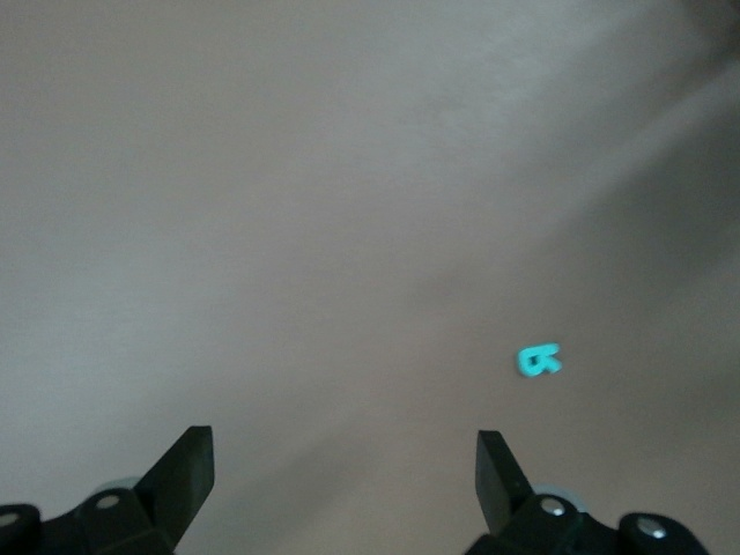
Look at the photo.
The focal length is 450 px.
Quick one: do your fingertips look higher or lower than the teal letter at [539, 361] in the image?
lower
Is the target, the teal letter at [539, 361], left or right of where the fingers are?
right
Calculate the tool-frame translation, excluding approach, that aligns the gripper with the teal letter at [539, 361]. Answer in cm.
15.8 right, 2.9 down
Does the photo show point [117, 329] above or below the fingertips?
above
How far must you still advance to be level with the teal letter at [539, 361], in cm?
23.3
